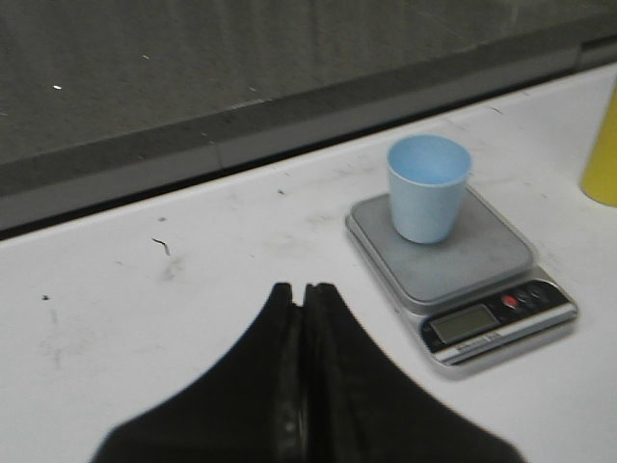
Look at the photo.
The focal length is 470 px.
how far apart the spot at pixel (582, 197) and the spot at pixel (254, 342)
[metres]
Answer:
0.567 metres
The spot at pixel (582, 197) is less than 1 metre from camera, true? True or false?
Answer:
true
What's the range from the camera to the spot at pixel (168, 358) (metres)?
Answer:
0.427 metres
farther from camera: the spot at pixel (378, 398) than the spot at pixel (91, 224)? True or false?
Answer:
false
ok so the spot at pixel (363, 97) and the spot at pixel (254, 342), which one is further away from the camera in this shot
Answer:
the spot at pixel (363, 97)
Find the depth of the spot at pixel (601, 380). [metres]
Answer:
0.387 metres
Now find how far the spot at pixel (91, 224) is from the spot at pixel (378, 398). [metres]
Answer:
0.567 metres
How much is the distance from the spot at pixel (168, 358) to the spot at pixel (363, 97) (metres)?
Answer:
0.396 metres
